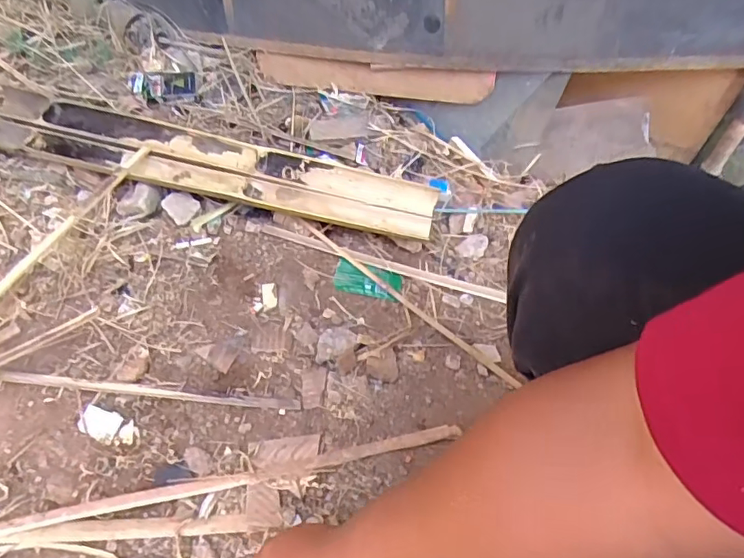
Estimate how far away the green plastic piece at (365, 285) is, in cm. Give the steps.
Edges: (334, 272), (401, 290)
Physical size ≈ 10.1 cm
Apparent size = √((401 - 334)² + (290 - 272)²) = 69 px
Focal length ≈ 550 px
Depth = focal length · physical size / apparent size = 550 · 10.1 / 69 = 80.5 cm
